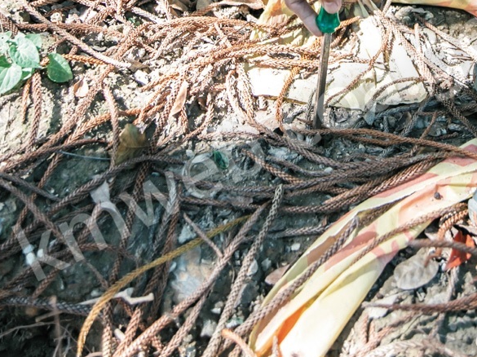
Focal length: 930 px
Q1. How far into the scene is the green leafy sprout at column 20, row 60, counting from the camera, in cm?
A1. approx. 106.2 centimetres

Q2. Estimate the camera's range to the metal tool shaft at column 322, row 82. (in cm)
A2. approx. 102.3 centimetres

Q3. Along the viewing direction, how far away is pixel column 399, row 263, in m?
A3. approx. 0.939 metres

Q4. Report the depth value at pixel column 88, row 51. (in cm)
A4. approx. 111.0 centimetres

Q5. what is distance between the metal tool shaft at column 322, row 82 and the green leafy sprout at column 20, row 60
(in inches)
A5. approx. 13.7 inches

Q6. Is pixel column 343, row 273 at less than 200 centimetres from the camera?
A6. yes

